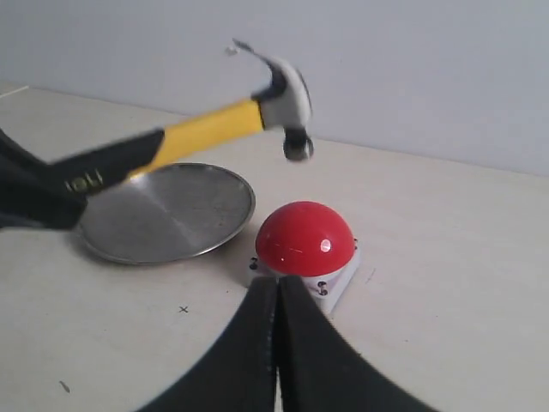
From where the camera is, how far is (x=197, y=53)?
0.715 metres

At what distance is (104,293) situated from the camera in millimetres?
404

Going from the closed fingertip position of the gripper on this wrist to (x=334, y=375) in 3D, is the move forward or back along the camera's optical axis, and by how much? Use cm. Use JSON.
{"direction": "back", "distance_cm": 4.9}

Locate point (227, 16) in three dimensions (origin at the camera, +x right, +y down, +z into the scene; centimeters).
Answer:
(-7.0, -26.6, 65.4)

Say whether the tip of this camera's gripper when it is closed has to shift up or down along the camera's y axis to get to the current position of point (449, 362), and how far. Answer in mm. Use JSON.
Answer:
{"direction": "down", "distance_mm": 102}

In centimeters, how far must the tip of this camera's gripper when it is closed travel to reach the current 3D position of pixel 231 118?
21.3

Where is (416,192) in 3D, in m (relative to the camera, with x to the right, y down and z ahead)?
(0.184, 0.004, 0.545)

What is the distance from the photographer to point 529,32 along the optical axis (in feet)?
1.621

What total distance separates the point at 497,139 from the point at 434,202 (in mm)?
139

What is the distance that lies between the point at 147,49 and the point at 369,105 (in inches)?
15.95

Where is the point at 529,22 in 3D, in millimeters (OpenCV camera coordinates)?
(295, -191, 490)

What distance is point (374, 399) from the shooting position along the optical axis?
0.063 metres

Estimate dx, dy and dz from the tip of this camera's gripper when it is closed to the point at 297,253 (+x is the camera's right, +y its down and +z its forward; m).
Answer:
(0.019, 0.022, 0.244)

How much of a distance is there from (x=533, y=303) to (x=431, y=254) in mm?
98

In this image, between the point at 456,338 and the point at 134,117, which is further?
the point at 134,117

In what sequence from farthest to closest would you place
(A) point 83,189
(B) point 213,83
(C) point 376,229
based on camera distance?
1. (B) point 213,83
2. (C) point 376,229
3. (A) point 83,189

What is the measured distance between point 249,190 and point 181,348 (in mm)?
225

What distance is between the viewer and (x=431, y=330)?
36.1 cm

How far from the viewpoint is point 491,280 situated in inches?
16.13

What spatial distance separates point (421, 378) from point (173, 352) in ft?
0.640

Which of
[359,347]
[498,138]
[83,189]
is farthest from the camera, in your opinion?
[498,138]

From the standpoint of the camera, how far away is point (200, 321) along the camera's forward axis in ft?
1.224

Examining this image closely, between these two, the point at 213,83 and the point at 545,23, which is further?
the point at 213,83

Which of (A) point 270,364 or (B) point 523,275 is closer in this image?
(A) point 270,364

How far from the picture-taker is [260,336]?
0.084 meters

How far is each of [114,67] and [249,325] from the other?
0.823 meters

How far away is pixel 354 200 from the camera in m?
0.533
